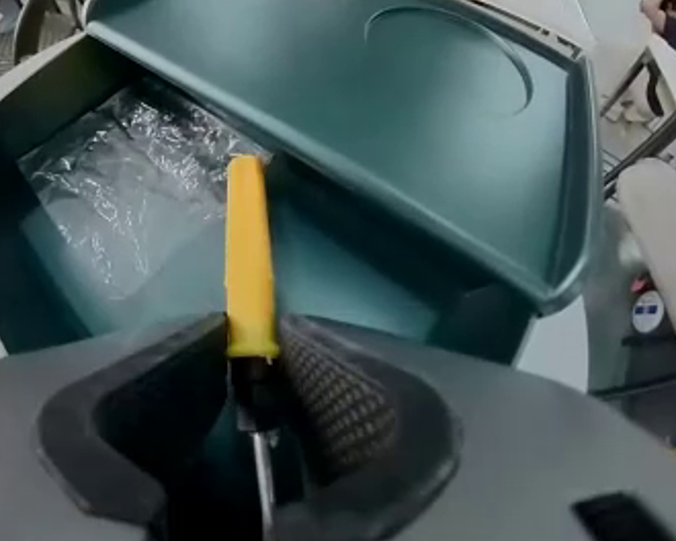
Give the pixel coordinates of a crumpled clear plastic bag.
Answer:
[132,181]

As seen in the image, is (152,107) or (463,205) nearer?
(463,205)

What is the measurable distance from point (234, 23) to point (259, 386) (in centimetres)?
15.2

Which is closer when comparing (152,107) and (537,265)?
(537,265)

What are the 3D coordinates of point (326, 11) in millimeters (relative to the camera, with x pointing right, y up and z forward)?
(1, 125, 118)

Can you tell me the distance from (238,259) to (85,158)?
0.412 feet

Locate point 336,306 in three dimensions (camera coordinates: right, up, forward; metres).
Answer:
(0.000, -0.017, 0.150)

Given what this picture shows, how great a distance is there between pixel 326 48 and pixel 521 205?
99 millimetres

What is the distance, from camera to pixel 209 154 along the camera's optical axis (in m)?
0.148

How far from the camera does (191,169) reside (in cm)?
14.5

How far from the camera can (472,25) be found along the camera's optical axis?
0.132m

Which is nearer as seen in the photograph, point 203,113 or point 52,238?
point 52,238

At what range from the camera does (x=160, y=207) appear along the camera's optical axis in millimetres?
138

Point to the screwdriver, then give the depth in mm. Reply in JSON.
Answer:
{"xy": [246, 244], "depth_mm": 103}

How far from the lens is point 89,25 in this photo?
8.9 cm

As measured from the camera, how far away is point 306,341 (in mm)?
89

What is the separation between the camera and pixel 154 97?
14.6 cm

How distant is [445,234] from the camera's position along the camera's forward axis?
0.320 ft

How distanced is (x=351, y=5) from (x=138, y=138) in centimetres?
14.3
